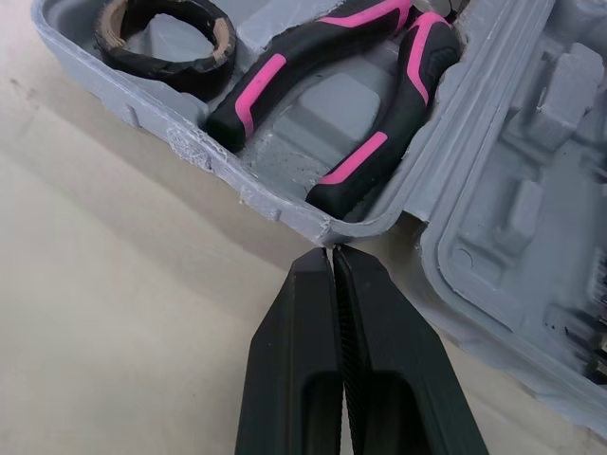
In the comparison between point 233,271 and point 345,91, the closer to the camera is point 233,271.
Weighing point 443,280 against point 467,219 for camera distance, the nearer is point 443,280.
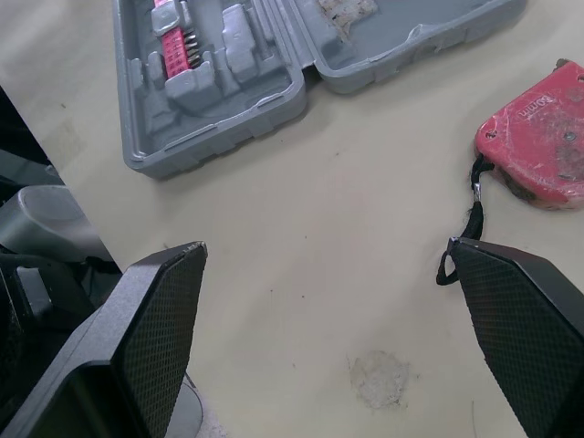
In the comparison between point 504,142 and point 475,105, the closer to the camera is point 504,142.
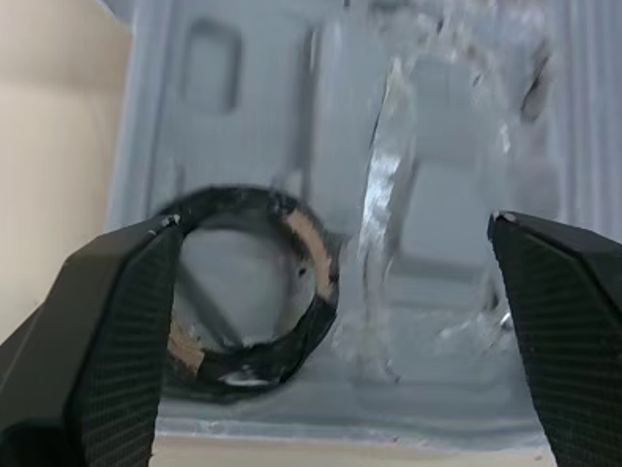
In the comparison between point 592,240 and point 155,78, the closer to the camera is point 592,240.
